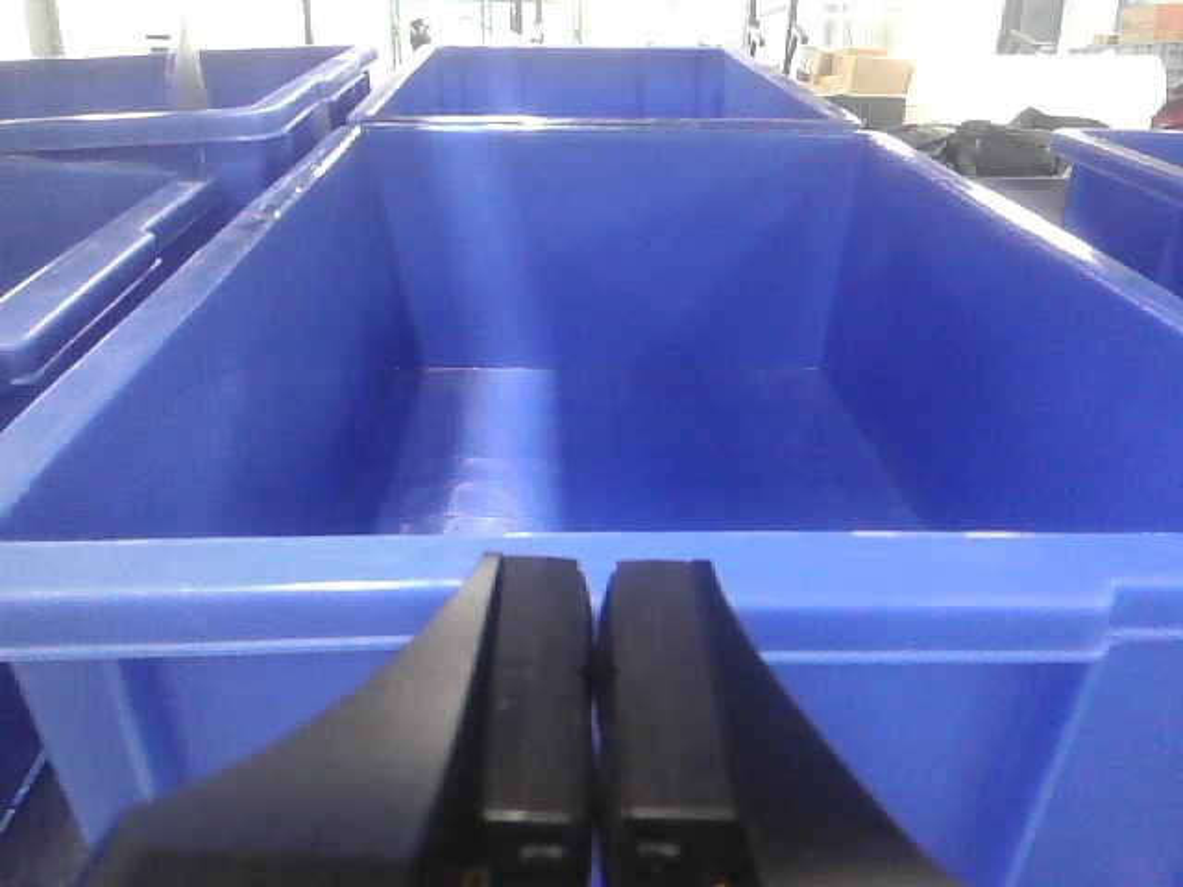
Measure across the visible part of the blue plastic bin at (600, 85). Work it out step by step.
Real span ~ 33.4 cm
Edges: (389, 82), (807, 89)
Span in the image = sqrt((807 - 389)**2 + (89 - 82)**2) = 418 px
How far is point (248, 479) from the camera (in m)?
0.334
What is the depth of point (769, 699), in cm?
9.2
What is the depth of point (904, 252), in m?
0.510
